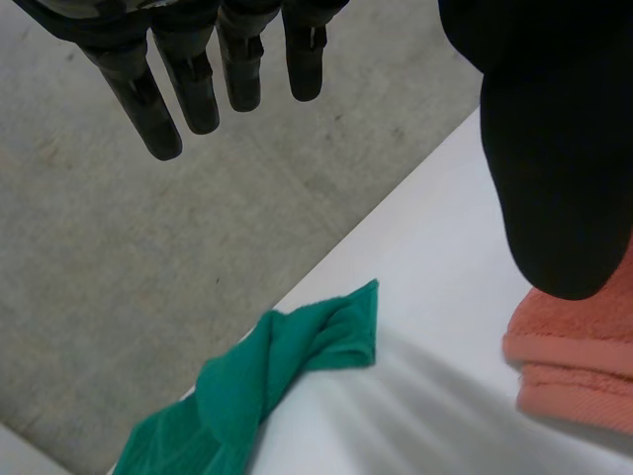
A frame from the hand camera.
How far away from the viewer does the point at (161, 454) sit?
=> About 18.4 inches.
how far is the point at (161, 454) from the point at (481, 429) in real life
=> About 15.7 inches.
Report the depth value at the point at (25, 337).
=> About 22.4 inches.
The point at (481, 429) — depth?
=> About 9.0 inches.
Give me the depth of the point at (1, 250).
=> About 21.7 inches.
